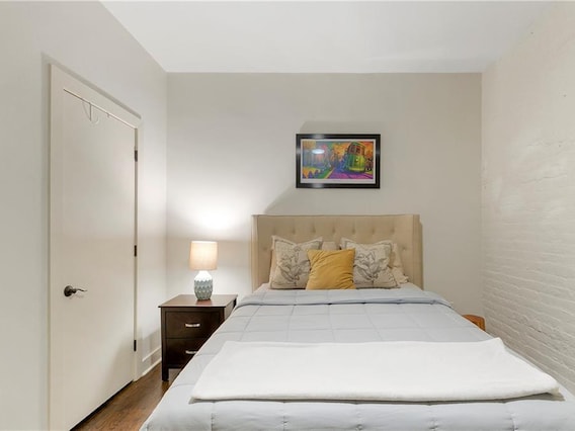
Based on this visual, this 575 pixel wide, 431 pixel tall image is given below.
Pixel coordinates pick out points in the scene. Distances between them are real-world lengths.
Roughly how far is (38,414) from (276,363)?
133cm

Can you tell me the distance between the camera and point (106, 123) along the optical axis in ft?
8.57

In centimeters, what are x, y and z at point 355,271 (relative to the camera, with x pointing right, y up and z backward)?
(52, -43, -306)

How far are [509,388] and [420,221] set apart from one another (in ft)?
8.17

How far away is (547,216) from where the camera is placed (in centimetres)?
273

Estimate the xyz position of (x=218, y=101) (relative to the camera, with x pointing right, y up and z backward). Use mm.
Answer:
(-645, 1056, -3703)

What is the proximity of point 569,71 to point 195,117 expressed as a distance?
9.32 ft

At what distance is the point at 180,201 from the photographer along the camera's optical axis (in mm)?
3694

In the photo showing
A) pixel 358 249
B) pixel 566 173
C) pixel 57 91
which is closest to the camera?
pixel 57 91

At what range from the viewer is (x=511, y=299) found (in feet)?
10.4

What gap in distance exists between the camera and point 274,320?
2206 millimetres

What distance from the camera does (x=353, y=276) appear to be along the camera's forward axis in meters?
3.04

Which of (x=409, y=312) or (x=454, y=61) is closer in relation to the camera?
(x=409, y=312)

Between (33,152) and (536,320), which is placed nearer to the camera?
(33,152)

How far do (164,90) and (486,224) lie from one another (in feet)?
10.3

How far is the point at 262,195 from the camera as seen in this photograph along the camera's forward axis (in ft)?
12.1

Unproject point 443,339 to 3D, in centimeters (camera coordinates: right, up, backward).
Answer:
(71, -57, -185)

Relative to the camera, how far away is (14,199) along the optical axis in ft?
5.82

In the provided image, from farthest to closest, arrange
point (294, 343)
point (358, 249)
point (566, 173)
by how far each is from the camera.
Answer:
point (358, 249) > point (566, 173) > point (294, 343)

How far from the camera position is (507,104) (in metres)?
3.25

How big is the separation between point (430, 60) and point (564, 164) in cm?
143

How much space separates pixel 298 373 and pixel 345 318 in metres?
0.89

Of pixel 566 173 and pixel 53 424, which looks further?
pixel 566 173
